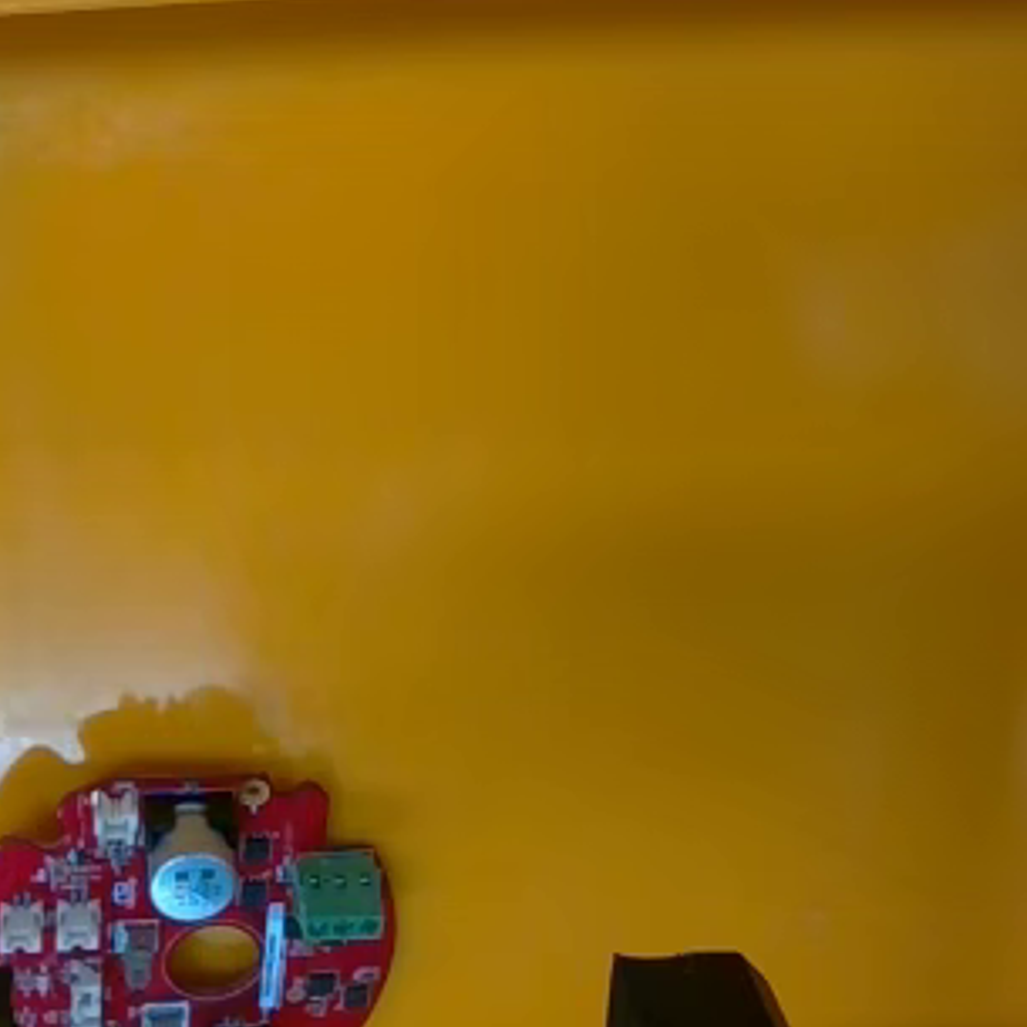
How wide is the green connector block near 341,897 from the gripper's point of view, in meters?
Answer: 0.017 m
